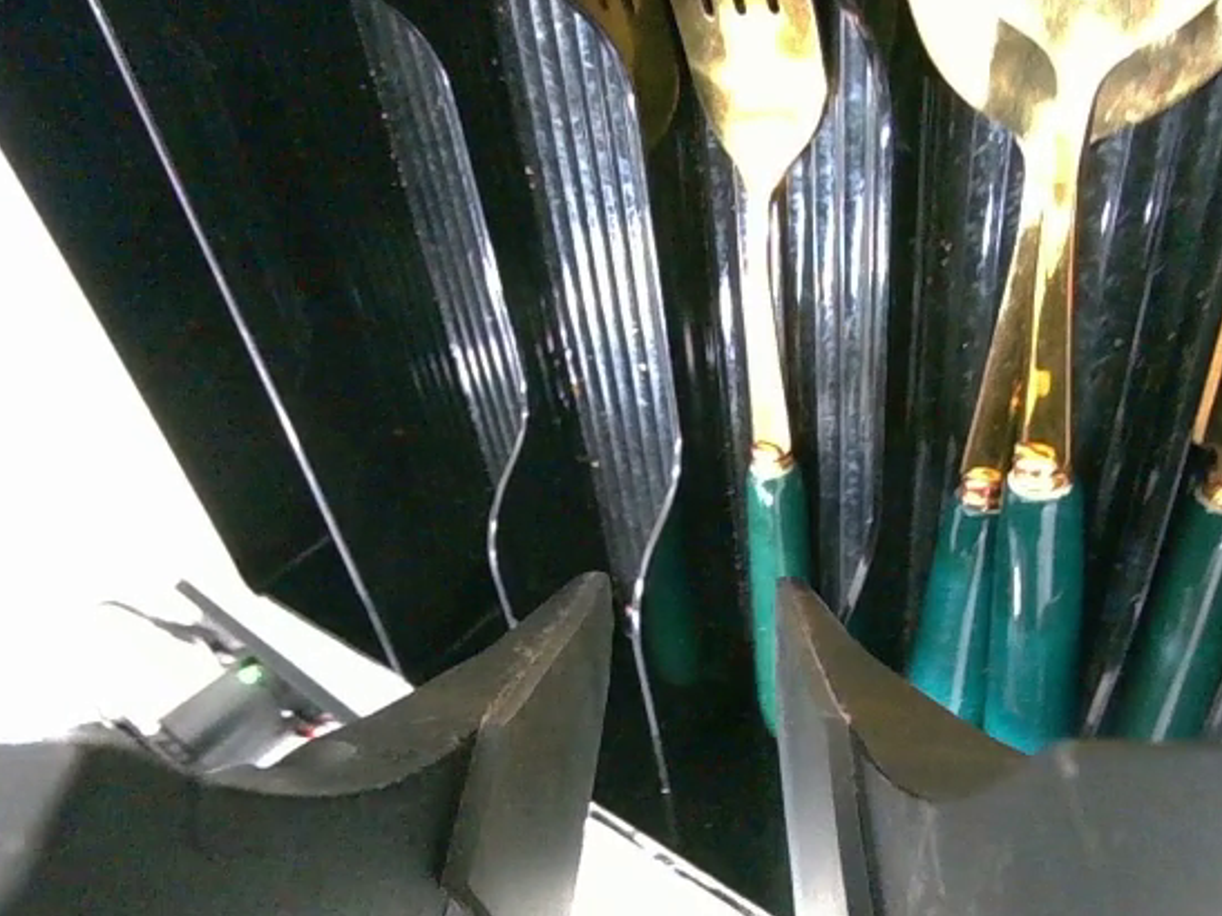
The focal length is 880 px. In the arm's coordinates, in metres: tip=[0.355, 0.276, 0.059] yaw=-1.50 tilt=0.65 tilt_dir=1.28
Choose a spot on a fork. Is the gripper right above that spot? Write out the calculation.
Fork: pixel (740, 5)
Spot straight below the gripper: (774, 512)
Gap right in the picture: about -0.010 m
Gap up in the picture: about 0.085 m
Picture right, in the arm's axes = (cos(yaw), sin(yaw)) = (cos(-1.50), sin(-1.50)) = (0.071, -0.997)
Picture up, in the arm's axes = (-sin(yaw), cos(yaw)) = (0.997, 0.071)
Move = gap right * picture right + gap up * picture up = -0.010 * (0.071, -0.997) + 0.085 * (0.997, 0.071) = (0.084, 0.016) m
Target = tip + move = (0.355, 0.276) + (0.084, 0.016) = (0.439, 0.292) m
Distance to move = sqrt(0.084^2 + 0.016^2) = 0.086 m
Lined up (within 0.02 m)? 0.086 >= 0.02, so no
